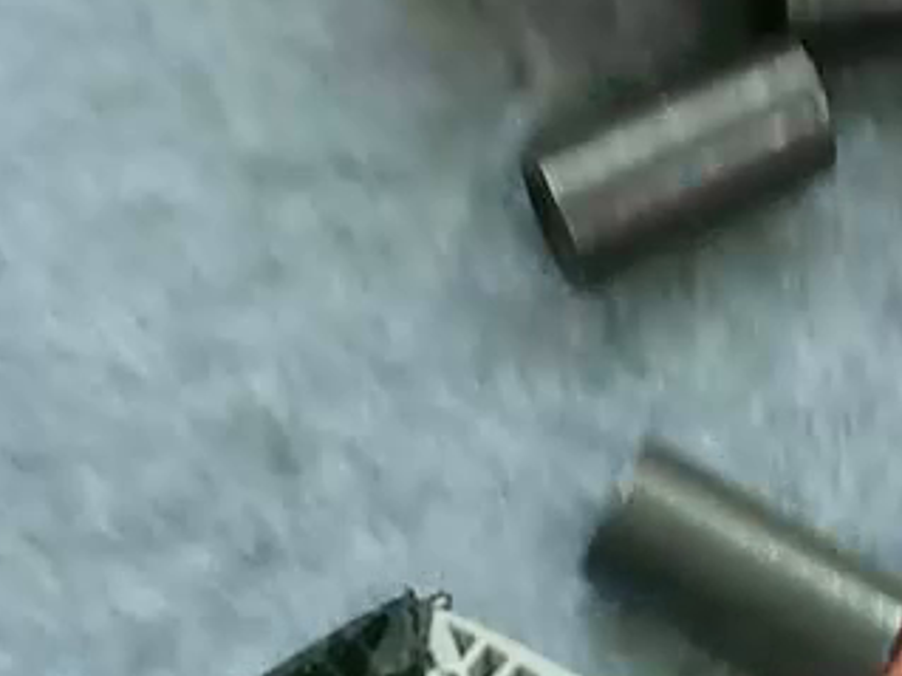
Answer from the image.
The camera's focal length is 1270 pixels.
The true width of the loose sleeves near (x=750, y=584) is 0.017 m.
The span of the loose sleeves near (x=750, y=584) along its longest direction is 0.034 m.
